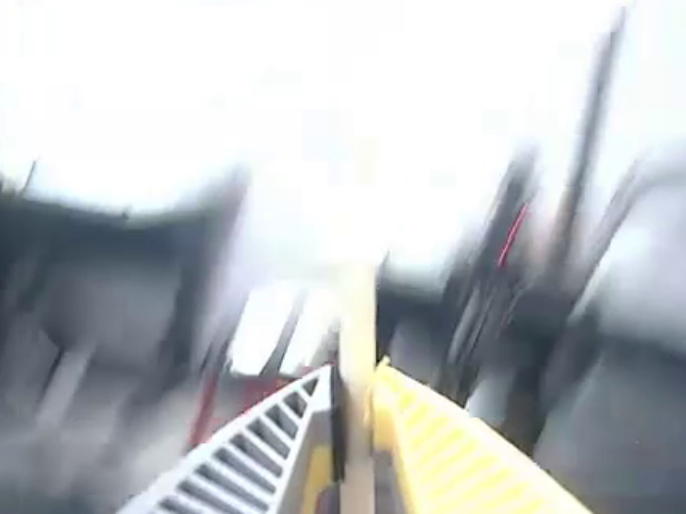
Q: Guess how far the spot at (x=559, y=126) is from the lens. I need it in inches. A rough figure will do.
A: 72 inches.
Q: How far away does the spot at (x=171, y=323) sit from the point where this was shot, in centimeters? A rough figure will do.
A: 225 centimeters.
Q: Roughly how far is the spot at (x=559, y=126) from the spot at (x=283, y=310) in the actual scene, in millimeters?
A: 845 millimeters.
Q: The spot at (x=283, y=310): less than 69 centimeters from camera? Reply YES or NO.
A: NO.
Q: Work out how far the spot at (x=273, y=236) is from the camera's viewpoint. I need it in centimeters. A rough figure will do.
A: 228 centimeters.
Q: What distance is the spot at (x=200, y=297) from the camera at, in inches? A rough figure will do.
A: 89 inches.
